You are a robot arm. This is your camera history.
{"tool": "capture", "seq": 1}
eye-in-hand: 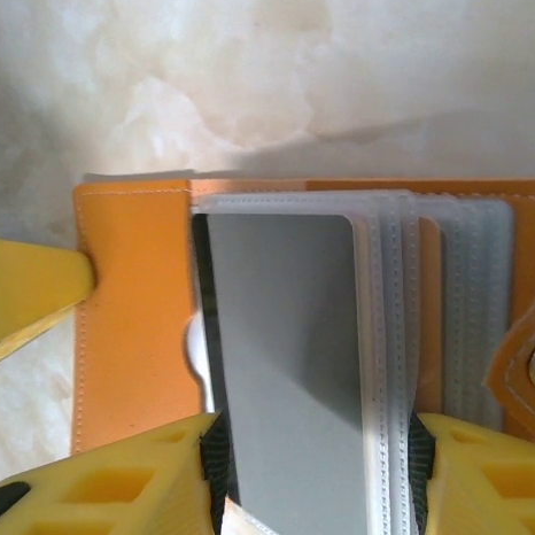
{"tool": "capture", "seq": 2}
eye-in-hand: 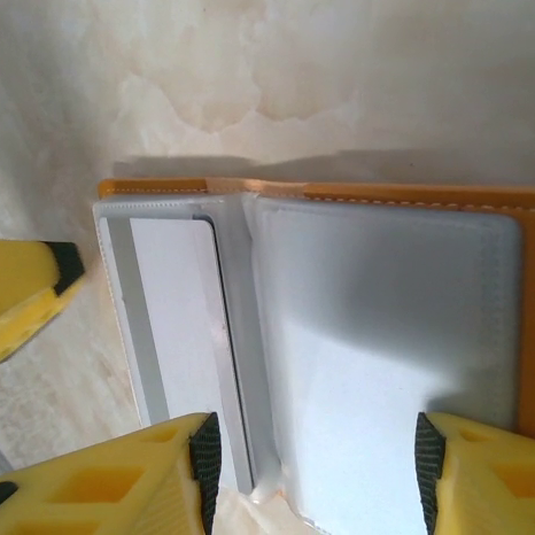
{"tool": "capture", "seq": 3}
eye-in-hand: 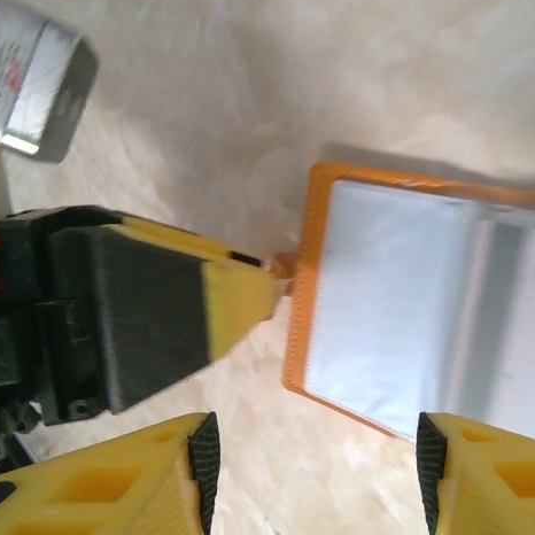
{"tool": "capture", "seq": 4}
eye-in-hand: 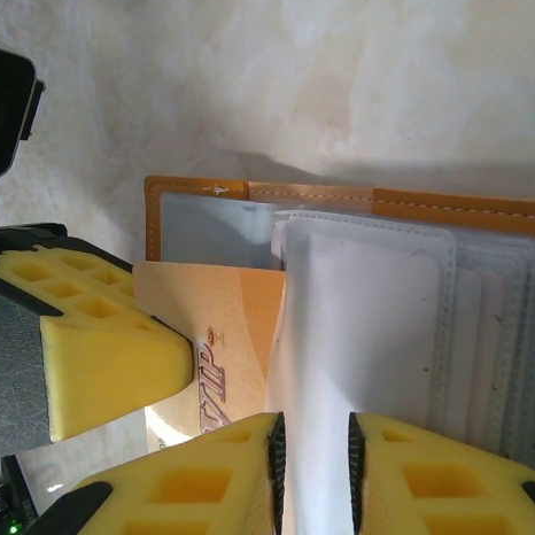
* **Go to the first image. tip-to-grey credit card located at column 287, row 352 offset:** 0.7 centimeters left, 1.0 centimeters up and 1.5 centimeters forward
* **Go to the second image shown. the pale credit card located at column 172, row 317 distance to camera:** 13.5 centimeters
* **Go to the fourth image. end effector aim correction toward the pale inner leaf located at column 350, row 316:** 0.7 centimeters right and 2.1 centimeters up
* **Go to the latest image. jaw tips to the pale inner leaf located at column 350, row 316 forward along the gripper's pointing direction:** 1.3 centimeters
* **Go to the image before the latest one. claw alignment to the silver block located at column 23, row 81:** 8.8 centimeters left and 6.3 centimeters up
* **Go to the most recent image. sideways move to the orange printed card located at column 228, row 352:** 2.4 centimeters left
